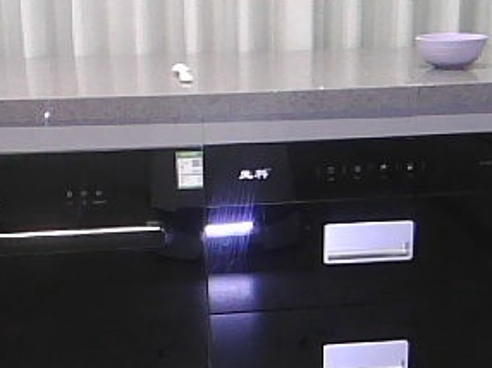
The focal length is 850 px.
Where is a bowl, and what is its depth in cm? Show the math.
Position in the image: (448, 50)
Edges: (418, 50), (480, 50)
Size in the image = 480 − 418 = 62 px
Actual size ≈ 11.0 cm
Distance from the camera = focal length × actual size / size in the image = 850 × 11.0 / 62 = 150.8 cm
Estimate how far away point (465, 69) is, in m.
1.582
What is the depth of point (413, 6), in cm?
201.7
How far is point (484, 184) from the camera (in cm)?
150.1
